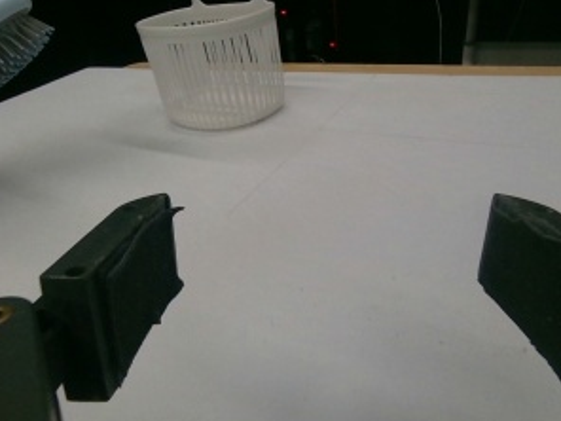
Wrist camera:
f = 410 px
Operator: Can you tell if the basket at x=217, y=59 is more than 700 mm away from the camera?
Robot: No
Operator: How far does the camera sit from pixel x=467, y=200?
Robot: 238 mm
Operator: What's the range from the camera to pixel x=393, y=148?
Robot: 303 mm
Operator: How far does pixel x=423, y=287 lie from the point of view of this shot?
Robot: 189 mm
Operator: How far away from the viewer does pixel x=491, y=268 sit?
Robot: 94 mm
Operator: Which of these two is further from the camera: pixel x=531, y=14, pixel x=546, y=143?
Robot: Pixel x=531, y=14
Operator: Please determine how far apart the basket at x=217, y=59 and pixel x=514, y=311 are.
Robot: 311 mm
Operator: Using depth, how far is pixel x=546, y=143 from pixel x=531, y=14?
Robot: 1406 mm
